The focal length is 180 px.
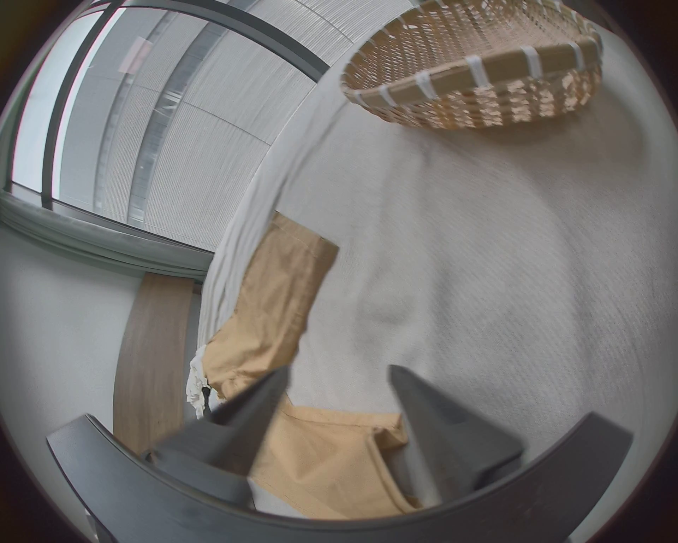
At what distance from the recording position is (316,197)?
0.866ft

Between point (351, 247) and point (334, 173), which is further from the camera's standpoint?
point (334, 173)

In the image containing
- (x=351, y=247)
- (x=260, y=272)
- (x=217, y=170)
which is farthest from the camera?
(x=217, y=170)

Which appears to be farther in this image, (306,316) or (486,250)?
(306,316)

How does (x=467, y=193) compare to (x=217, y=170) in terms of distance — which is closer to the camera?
(x=467, y=193)

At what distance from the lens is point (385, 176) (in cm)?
17.1

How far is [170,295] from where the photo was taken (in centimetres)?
98.5

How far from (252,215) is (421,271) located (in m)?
0.561

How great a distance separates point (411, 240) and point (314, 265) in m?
0.109

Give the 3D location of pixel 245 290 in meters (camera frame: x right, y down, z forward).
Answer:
(-0.210, 0.039, 0.388)

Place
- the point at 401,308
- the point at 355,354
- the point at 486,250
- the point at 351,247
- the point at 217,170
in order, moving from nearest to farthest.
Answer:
the point at 486,250, the point at 401,308, the point at 355,354, the point at 351,247, the point at 217,170

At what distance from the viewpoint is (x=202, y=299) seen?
1057 millimetres

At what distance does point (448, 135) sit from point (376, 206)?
9.7cm

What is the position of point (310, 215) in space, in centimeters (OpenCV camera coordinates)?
(-4.0, -8.5, 26.2)

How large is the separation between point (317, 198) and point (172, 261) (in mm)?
1343

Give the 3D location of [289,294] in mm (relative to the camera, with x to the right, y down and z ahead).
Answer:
(-64, 28, 231)

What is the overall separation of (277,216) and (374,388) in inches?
13.27

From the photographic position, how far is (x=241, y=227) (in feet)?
1.859

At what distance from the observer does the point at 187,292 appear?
1.089 m

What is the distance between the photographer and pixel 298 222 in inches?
11.19

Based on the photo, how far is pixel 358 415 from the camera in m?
0.129

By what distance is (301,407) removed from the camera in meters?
0.179

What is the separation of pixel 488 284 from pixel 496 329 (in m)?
0.027
